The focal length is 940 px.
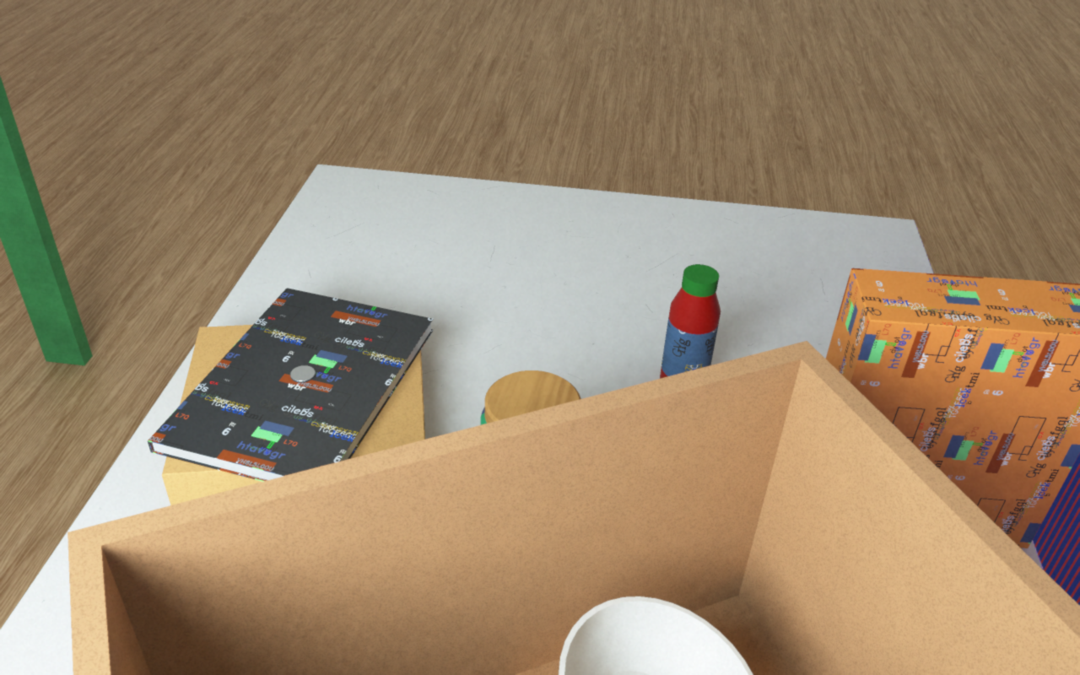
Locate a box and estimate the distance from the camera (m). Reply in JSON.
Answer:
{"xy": [972, 380], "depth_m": 0.622}

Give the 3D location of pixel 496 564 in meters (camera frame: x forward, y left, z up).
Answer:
(0.537, 0.025, -0.130)

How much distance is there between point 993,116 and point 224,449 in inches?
111.45

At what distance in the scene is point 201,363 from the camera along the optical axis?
0.80 meters

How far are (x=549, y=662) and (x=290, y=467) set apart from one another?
0.23 metres

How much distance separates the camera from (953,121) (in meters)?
2.85

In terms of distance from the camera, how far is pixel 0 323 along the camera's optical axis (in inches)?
74.94

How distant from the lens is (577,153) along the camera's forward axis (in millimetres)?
2594

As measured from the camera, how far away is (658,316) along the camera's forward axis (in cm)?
93.7

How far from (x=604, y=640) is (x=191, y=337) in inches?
61.30

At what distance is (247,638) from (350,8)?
10.863 ft

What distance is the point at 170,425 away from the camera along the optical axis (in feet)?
2.36

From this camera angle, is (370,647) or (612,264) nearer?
(370,647)

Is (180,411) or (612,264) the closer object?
(180,411)

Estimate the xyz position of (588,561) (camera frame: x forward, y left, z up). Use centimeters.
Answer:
(57.1, -3.0, -13.6)

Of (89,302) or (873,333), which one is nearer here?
(873,333)

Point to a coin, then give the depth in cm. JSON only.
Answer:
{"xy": [302, 374], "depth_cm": 77.0}

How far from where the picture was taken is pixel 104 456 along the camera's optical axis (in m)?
1.62

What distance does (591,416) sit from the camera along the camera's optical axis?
0.49 metres
